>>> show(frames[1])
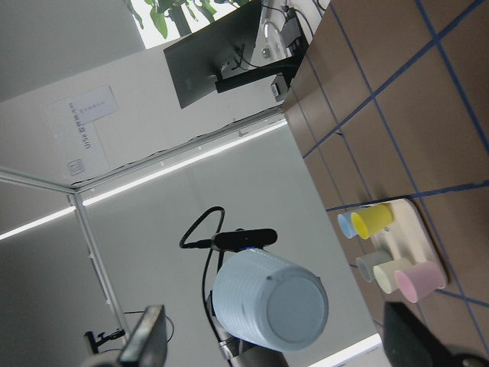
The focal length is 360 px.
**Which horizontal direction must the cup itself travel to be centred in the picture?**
left

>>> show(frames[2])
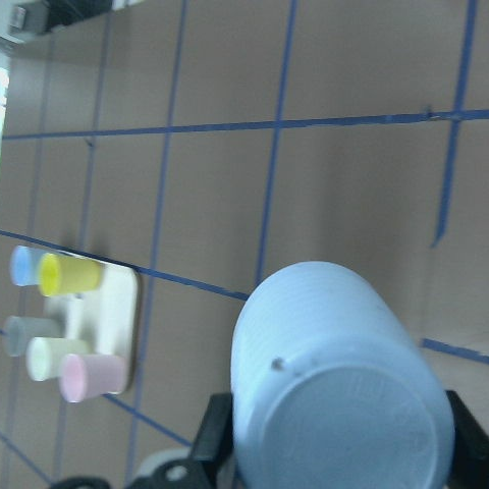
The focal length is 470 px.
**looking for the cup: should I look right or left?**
left

